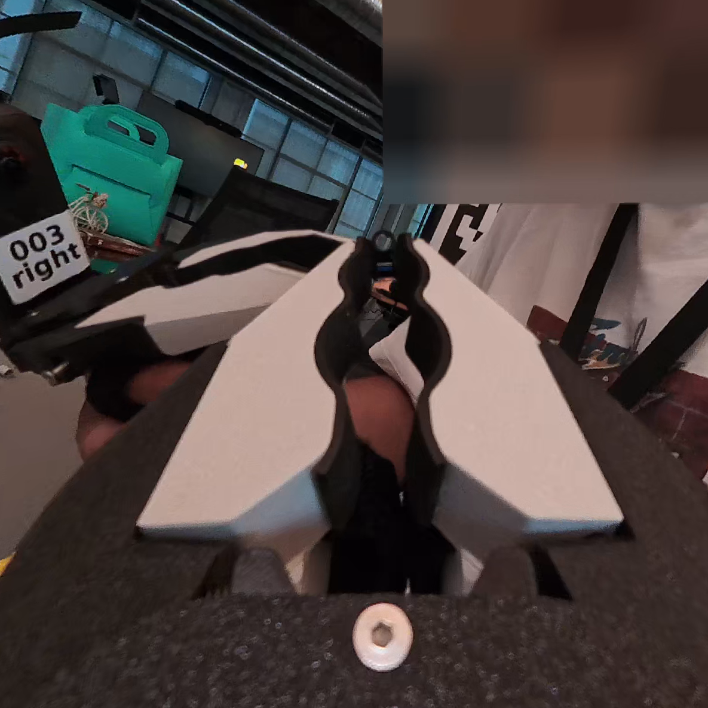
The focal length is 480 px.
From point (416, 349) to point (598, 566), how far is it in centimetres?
5.8

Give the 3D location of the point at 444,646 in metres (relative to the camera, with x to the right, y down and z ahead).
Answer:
(0.010, 0.029, 0.052)

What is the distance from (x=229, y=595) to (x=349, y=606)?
0.049 feet

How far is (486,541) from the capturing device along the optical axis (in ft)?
0.230

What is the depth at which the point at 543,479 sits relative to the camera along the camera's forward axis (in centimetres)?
7.1

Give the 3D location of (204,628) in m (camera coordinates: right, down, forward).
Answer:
(-0.015, 0.028, 0.055)

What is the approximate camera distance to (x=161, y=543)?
0.068 meters

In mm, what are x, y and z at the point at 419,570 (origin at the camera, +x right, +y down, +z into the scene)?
(20, 60, 144)

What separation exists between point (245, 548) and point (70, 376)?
13.8cm

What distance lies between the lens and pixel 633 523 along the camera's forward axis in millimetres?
65

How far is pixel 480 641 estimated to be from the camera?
52 mm

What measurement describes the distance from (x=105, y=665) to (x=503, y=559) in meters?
0.044

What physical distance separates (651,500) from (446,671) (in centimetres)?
3.8

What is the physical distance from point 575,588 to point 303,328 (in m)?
0.065

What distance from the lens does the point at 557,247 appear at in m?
0.317

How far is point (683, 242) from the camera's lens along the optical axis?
234 millimetres

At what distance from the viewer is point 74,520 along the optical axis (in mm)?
71

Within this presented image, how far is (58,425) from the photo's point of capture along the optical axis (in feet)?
1.192
